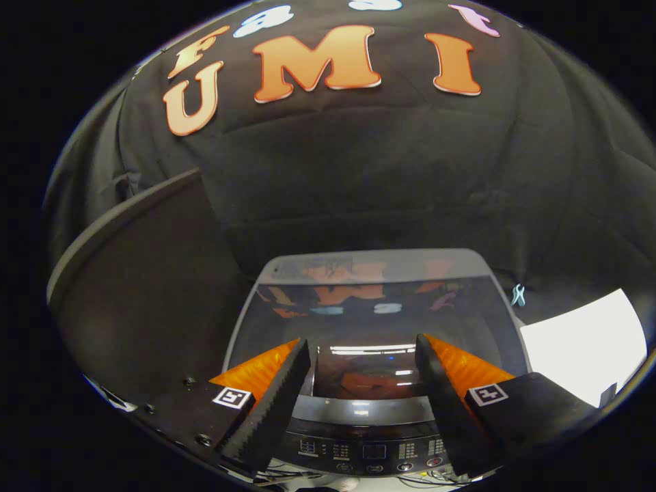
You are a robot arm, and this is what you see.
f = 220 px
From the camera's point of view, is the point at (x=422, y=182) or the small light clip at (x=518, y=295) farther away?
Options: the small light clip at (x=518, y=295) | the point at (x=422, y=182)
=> the small light clip at (x=518, y=295)
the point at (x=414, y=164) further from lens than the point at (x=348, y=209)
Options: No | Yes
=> No
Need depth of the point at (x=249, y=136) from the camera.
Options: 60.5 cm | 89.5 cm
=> 60.5 cm
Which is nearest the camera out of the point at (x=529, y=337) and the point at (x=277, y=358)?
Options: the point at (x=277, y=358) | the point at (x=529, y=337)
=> the point at (x=277, y=358)
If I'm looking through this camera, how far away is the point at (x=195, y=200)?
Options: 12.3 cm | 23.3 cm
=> 23.3 cm
